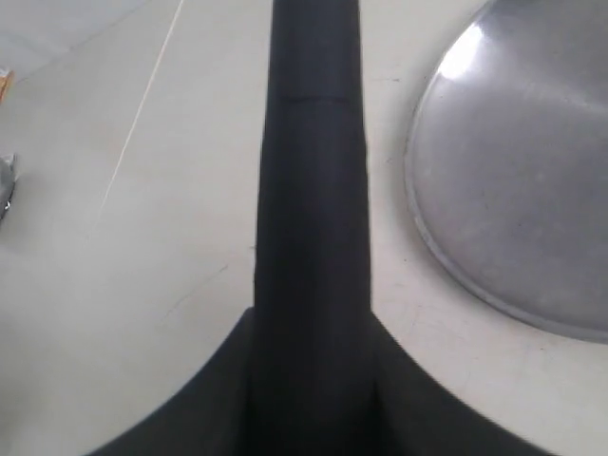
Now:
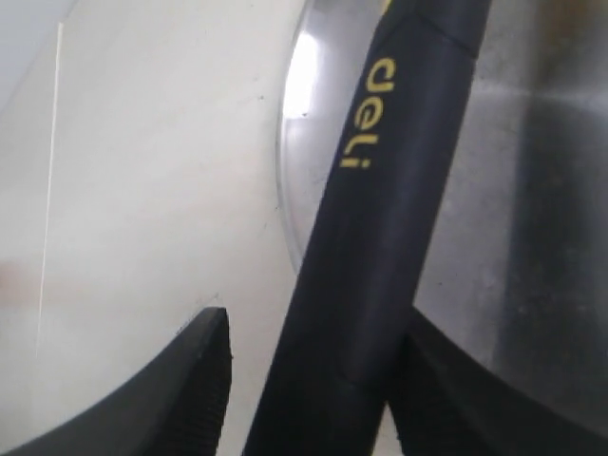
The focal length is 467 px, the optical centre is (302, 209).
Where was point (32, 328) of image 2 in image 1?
[86, 229]
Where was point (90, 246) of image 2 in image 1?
[178, 169]
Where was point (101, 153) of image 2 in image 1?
[211, 97]
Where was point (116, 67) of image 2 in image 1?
[248, 32]
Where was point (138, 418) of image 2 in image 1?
on the gripper
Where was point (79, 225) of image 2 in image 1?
[169, 151]
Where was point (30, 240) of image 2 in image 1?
[103, 156]
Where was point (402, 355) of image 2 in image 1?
on the gripper
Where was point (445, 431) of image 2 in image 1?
on the gripper
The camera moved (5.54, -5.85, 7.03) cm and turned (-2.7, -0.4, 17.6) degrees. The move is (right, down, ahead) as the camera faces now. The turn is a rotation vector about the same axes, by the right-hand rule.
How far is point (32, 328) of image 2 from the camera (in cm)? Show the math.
Match in image 1: (86, 229)
Lens distortion: small
Without the rotation = (86, 229) rotated by (2.7, 0.4, -17.6) degrees = (103, 271)
Disparity in x = 103 - 32 = 71 px
Pixels from centre = 103 - 302 = -199 px
Depth = (focal length × move right - pixels from centre × move ahead) / disparity = (467 × 5.54 - (-199) × 7.03) / 71 = (2587.18 - (-1398.97)) / 71 = 3986.15 / 71 = 56.1 cm
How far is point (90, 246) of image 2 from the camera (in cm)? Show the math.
Match in image 1: (178, 169)
Lens distortion: small
Without the rotation = (178, 169) rotated by (2.7, 0.4, -17.6) degrees = (171, 186)
Disparity in x = 171 - 90 = 81 px
Pixels from centre = 171 - 302 = -131 px
Depth = (focal length × move right - pixels from centre × move ahead) / disparity = (467 × 5.54 - (-131) × 7.03) / 81 = (2587.18 - (-920.93)) / 81 = 3508.11 / 81 = 43.3 cm
